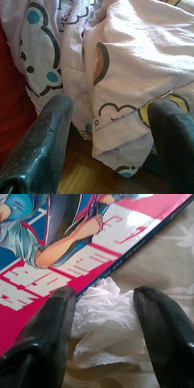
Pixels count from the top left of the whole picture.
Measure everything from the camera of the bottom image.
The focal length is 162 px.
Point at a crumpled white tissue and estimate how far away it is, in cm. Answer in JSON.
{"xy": [103, 328], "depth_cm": 10.1}
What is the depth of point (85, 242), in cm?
12.2
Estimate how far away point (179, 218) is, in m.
0.135
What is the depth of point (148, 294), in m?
0.093
